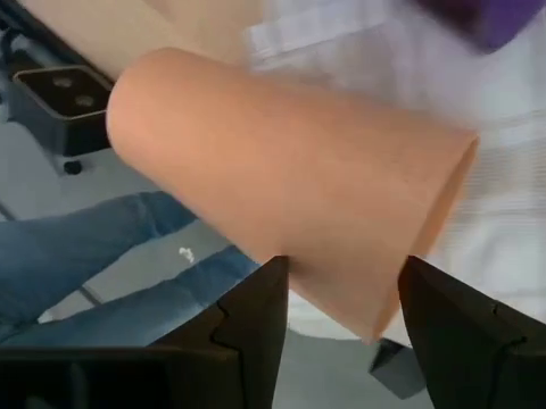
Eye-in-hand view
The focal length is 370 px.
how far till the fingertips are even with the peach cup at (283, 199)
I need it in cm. 1.0 cm.
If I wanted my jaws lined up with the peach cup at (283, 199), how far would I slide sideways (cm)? 2.0 cm left.
